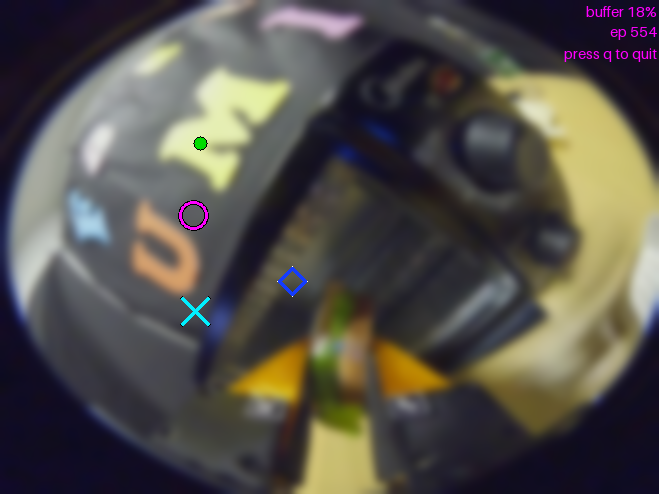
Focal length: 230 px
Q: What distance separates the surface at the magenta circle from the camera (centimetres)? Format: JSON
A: {"value_cm": 50.1}
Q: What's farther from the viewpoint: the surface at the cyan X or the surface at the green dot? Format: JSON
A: {"value": "surface at the cyan X"}
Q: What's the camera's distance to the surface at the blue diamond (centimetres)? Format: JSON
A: {"value_cm": 49.6}
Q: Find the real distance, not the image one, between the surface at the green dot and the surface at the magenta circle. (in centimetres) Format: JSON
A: {"value_cm": 21.8}
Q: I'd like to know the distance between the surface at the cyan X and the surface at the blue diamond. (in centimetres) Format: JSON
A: {"value_cm": 48.1}
